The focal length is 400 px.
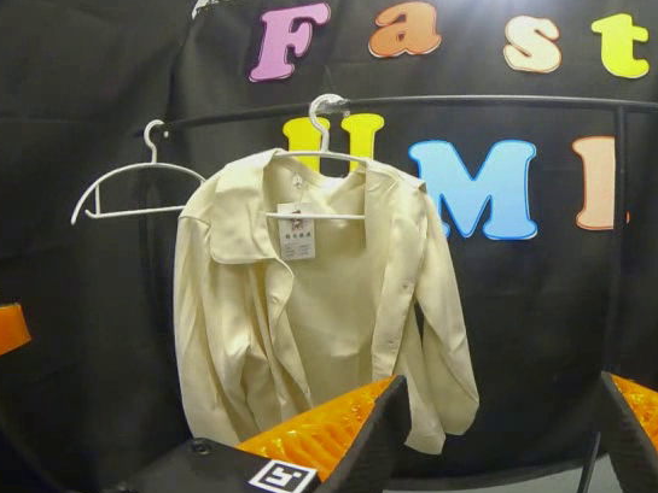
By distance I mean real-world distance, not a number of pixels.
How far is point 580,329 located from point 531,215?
44.4 cm

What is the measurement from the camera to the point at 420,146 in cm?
100.5

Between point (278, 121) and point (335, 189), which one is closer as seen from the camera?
point (335, 189)

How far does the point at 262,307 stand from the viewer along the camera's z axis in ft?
1.697

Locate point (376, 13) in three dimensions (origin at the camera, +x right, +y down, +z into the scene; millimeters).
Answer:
(65, -822, 1031)

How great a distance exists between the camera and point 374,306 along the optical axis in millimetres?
588

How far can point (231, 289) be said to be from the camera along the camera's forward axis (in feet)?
1.691

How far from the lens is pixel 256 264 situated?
0.504 m

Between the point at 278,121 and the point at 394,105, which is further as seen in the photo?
the point at 278,121

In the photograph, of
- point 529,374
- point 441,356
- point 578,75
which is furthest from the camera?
point 529,374

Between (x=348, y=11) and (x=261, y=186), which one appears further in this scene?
(x=348, y=11)

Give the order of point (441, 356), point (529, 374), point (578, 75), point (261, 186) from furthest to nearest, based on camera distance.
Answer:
point (529, 374) > point (578, 75) > point (441, 356) > point (261, 186)

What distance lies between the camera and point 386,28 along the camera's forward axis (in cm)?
102.5

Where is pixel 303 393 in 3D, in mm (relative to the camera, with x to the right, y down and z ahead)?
(-59, 247, 556)

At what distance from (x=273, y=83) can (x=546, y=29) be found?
0.882 metres

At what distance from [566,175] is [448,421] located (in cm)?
78.8

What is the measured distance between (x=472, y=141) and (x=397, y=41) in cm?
43.9

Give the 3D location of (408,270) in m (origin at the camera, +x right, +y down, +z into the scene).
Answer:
(0.116, 0.040, 0.557)

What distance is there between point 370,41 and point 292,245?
86.3cm

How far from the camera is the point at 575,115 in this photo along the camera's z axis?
853mm

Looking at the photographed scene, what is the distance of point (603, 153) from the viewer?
83.7cm

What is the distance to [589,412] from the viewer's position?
3.300 feet

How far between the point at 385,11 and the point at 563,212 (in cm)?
91.3
